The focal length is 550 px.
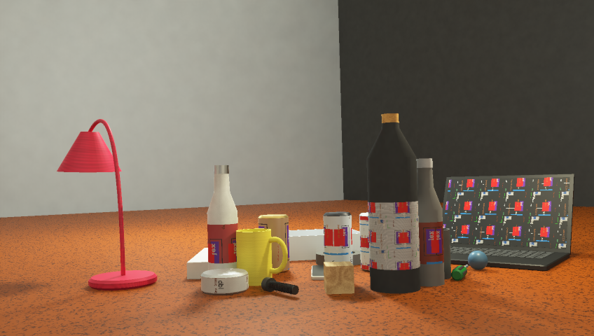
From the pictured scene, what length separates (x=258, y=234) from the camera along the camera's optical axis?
104.9 centimetres

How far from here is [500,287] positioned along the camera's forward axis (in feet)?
3.19

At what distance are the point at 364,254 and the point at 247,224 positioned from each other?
1423 millimetres

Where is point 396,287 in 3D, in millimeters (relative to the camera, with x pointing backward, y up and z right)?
(-943, -203, 169)

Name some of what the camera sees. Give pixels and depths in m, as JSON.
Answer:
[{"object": "bottle", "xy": [222, 222], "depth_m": 1.075}, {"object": "block", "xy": [338, 277], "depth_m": 0.954}, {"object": "screwdriver", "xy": [459, 272], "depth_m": 1.036}, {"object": "bolt", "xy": [274, 285], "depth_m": 0.966}]

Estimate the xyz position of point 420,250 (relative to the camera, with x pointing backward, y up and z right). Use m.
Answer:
(-1.003, -0.150, 0.224)

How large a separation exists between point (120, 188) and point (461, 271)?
68.5 cm

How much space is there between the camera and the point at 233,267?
1083 mm

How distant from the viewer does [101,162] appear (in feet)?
4.04

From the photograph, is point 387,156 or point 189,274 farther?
point 189,274

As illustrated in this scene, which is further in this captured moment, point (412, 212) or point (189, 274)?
point (189, 274)

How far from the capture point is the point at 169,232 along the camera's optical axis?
225.0cm

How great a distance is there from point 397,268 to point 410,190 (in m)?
0.14

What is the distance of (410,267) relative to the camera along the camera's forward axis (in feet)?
3.11

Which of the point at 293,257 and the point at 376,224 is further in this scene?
the point at 293,257

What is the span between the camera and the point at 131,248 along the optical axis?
171.8cm

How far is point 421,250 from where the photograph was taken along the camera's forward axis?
1.00 metres

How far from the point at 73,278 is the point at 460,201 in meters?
0.98
